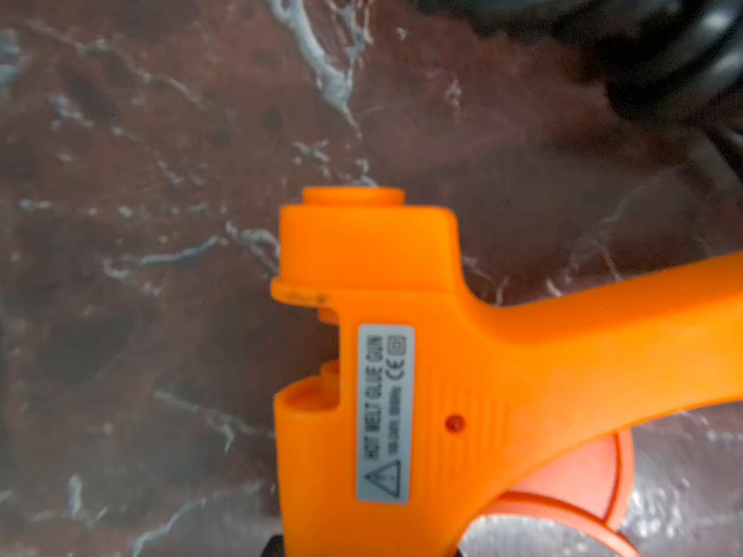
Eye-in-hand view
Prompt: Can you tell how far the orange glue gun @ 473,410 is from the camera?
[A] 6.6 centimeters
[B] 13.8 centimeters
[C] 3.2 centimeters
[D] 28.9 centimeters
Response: [A] 6.6 centimeters

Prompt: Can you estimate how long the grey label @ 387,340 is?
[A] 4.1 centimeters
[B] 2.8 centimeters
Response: [B] 2.8 centimeters

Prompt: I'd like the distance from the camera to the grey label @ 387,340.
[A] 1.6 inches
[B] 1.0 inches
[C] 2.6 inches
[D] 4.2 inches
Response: [C] 2.6 inches

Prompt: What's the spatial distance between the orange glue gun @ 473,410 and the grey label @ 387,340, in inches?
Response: 0.7 inches

